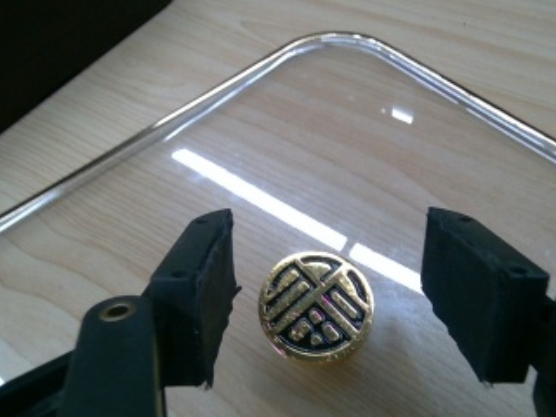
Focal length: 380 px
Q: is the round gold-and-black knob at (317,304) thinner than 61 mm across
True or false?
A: true
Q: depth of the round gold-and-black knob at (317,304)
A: It's about 0.109 m away.
